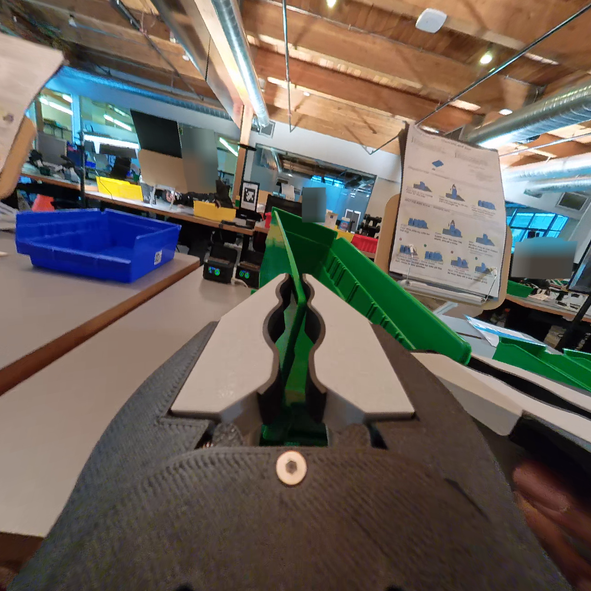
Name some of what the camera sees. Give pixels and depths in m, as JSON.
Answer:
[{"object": "stand", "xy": [450, 207], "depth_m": 0.632}, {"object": "blue bin", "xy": [93, 243], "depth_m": 0.685}, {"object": "long green bin", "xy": [369, 282], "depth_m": 0.246}]

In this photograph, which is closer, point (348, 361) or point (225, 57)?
point (348, 361)

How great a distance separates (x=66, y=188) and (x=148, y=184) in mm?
578

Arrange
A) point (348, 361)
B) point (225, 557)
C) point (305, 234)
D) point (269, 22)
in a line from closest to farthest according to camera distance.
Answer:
1. point (225, 557)
2. point (348, 361)
3. point (305, 234)
4. point (269, 22)

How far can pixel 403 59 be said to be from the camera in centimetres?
366.4

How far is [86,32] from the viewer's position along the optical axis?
16.157 ft

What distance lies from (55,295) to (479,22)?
4193 mm

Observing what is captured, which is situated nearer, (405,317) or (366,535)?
(366,535)

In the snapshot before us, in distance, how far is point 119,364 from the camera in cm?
32.7

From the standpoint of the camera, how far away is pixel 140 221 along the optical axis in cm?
75.1

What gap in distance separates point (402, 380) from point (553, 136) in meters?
7.129

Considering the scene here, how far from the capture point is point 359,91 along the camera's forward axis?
15.766 feet

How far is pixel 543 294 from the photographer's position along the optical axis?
8.647 ft

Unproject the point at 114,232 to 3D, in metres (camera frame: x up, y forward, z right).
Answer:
(0.187, 0.749, -0.535)

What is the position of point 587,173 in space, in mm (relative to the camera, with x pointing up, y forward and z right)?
(2357, 4860, 5641)

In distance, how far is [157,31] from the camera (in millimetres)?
4301

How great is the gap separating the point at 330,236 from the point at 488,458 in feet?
1.084

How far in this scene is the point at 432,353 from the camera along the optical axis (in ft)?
0.489
